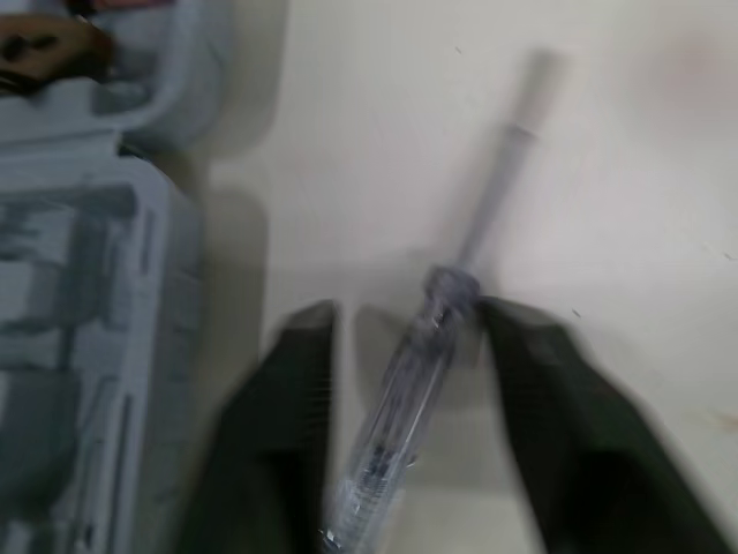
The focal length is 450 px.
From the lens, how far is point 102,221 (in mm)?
118

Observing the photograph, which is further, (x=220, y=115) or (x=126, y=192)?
(x=220, y=115)

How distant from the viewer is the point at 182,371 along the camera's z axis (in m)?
0.111

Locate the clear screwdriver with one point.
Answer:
(441,292)

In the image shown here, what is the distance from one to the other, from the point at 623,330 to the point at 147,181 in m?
0.111

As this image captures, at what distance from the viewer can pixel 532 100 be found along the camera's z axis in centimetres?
10.8

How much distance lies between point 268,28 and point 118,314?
0.297 ft

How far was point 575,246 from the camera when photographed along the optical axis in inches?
3.99

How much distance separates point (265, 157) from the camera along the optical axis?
0.125 meters

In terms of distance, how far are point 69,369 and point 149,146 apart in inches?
2.48

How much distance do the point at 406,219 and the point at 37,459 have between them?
0.346 ft

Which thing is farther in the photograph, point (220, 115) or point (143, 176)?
point (220, 115)

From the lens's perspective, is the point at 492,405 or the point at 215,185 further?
the point at 215,185

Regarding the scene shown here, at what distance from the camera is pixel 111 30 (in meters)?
0.137

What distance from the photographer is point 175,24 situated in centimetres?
11.4

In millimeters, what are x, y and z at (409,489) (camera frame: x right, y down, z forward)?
(9, 44, 94)

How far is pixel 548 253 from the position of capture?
102mm

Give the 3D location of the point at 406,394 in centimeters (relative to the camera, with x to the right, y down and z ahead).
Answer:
(0.8, 2.5, 9.8)
